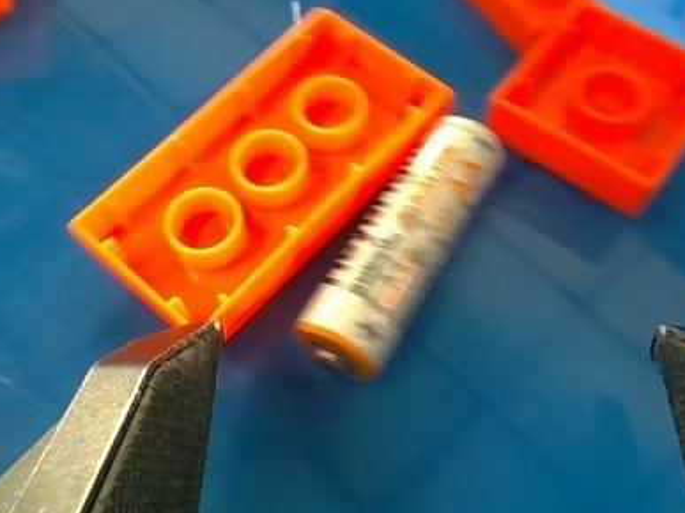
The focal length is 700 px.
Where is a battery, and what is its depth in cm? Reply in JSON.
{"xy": [358, 313], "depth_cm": 11.3}
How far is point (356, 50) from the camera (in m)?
0.13
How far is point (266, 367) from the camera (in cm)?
12.4
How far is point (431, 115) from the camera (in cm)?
13.0
